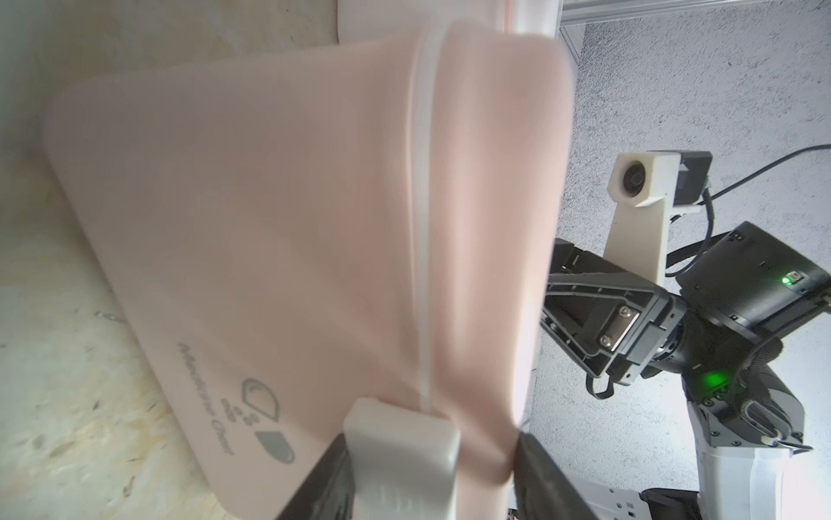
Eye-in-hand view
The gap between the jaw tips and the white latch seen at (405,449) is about two centimetres.
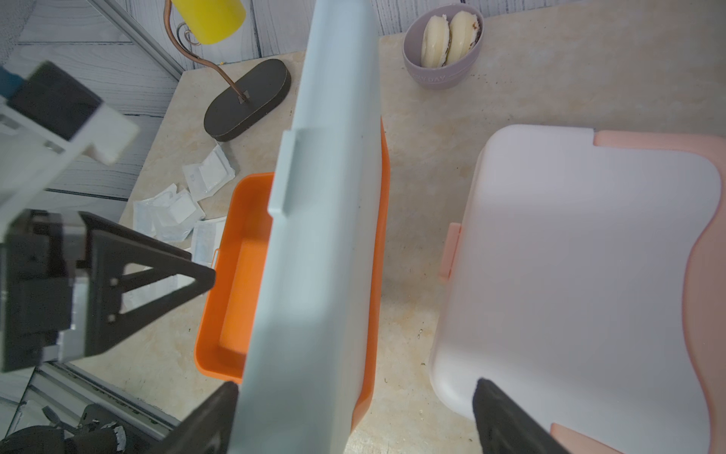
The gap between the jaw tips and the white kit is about sixteen centimetres.
